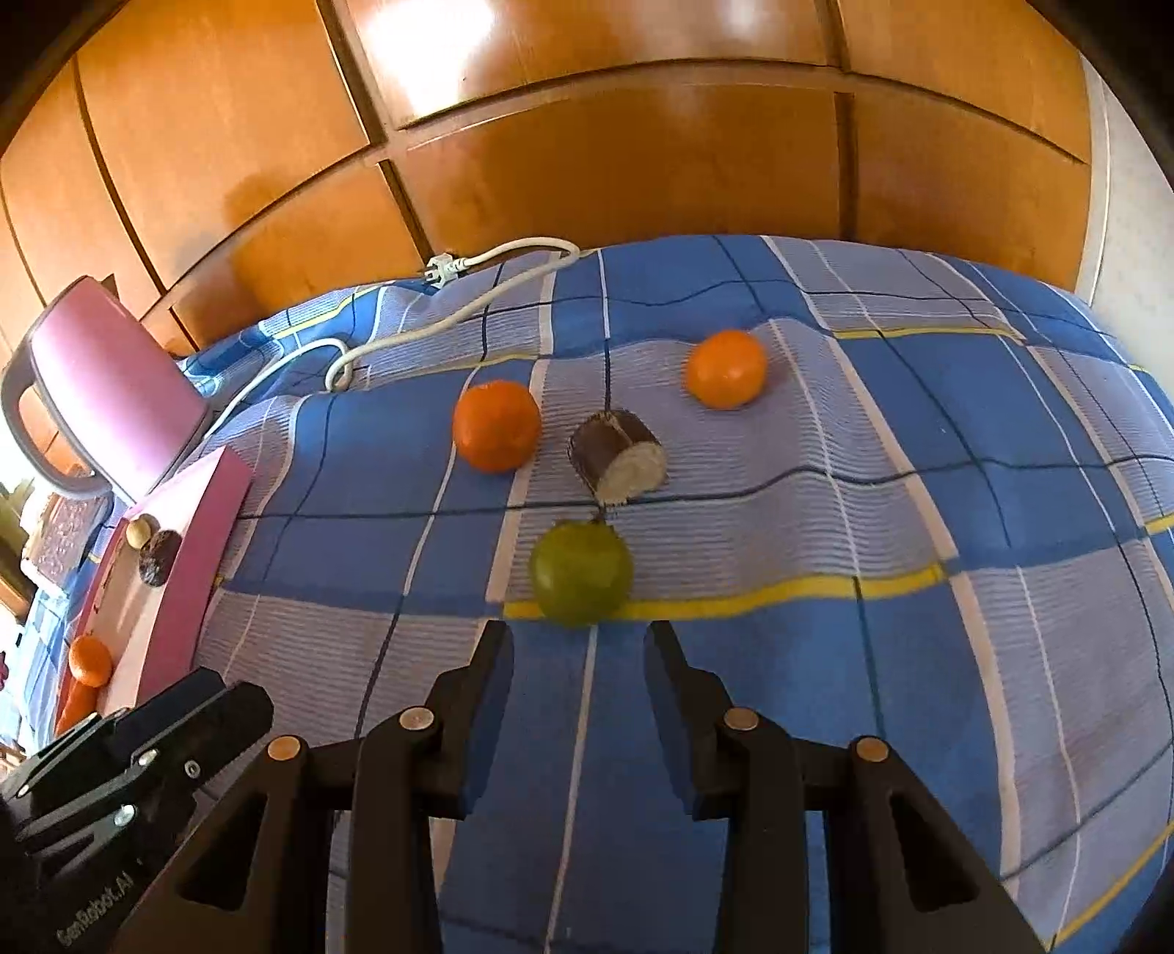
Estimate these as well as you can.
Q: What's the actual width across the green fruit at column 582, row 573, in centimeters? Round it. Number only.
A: 3
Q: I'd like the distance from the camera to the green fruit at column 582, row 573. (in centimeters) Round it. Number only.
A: 14
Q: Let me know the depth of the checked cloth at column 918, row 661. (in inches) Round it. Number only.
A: 4
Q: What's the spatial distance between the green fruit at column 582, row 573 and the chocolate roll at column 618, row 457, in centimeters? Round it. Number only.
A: 5
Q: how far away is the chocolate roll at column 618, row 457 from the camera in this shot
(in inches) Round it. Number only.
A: 6
